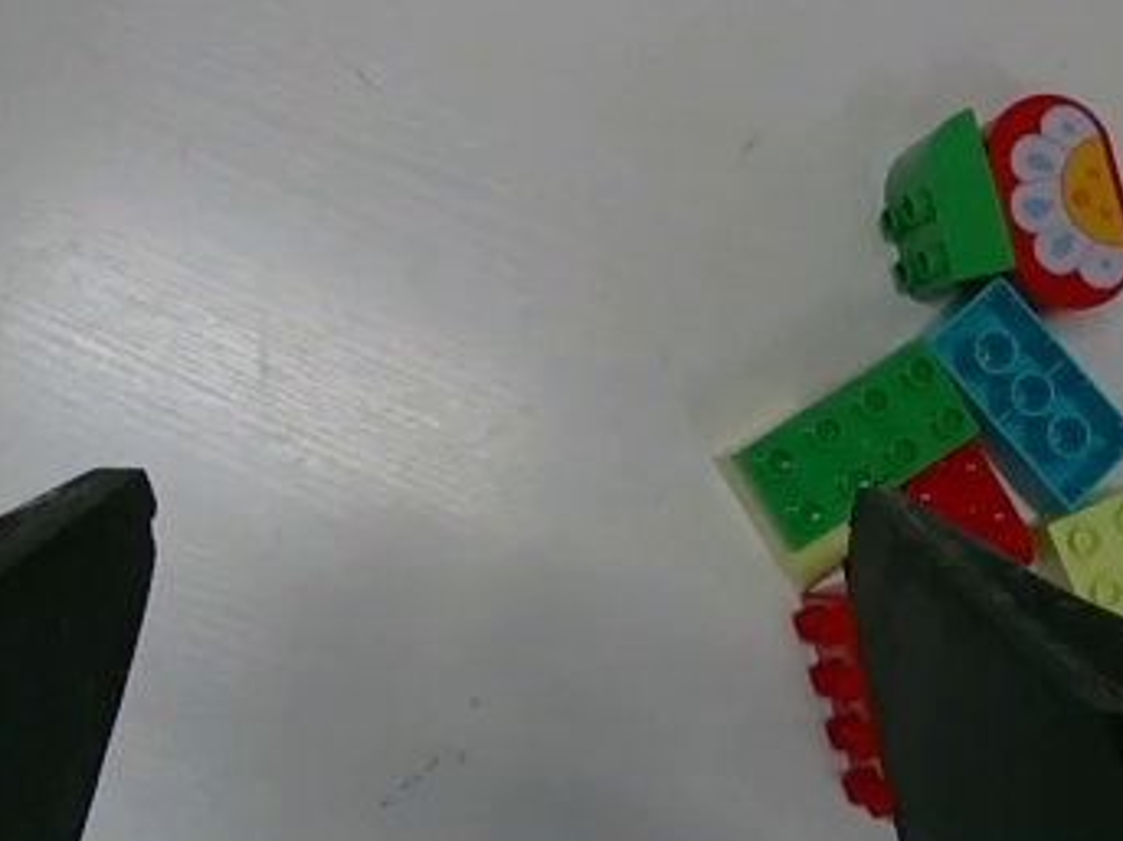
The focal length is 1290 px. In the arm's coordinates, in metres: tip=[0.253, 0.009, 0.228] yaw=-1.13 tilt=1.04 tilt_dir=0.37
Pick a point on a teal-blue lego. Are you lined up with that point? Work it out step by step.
Teal-blue lego: pixel (1062, 436)
Where the gripper would land if lowered vertically: (421, 543)
Gap right in the picture ~ 0.185 m
Gap up in the picture ~ 0.033 m
Picture right, in the arm's axes = (cos(yaw), sin(yaw)) = (cos(-1.13), sin(-1.13)) = (0.427, -0.904)
Picture up, in the arm's axes = (-sin(yaw), cos(yaw)) = (0.904, 0.427)
Move = gap right * picture right + gap up * picture up = 0.185 * (0.427, -0.904) + 0.033 * (0.904, 0.427) = (0.109, -0.153) m
Target = tip + move = (0.253, 0.009) + (0.109, -0.153) = (0.362, -0.144) m
Distance to move = sqrt(0.109**2 + (-0.153)**2) = 0.188 m
Lined up (within 0.02 m)? 0.188 >= 0.02, so no
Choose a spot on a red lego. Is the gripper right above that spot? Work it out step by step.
Red lego: pixel (1049, 145)
Where the gripper would land if lowered vertically: (421, 543)
Gap right in the picture ~ 0.174 m
Gap up in the picture ~ 0.115 m
Picture right, in the arm's axes = (cos(yaw), sin(yaw)) = (cos(-1.13), sin(-1.13)) = (0.427, -0.904)
Picture up, in the arm's axes = (-sin(yaw), cos(yaw)) = (0.904, 0.427)
Move = gap right * picture right + gap up * picture up = 0.174 * (0.427, -0.904) + 0.115 * (0.904, 0.427) = (0.178, -0.108) m
Target = tip + move = (0.253, 0.009) + (0.178, -0.108) = (0.431, -0.099) m
Distance to move = sqrt(0.178**2 + (-0.108)**2) = 0.208 m
Lined up (within 0.02 m)? 0.208 >= 0.02, so no
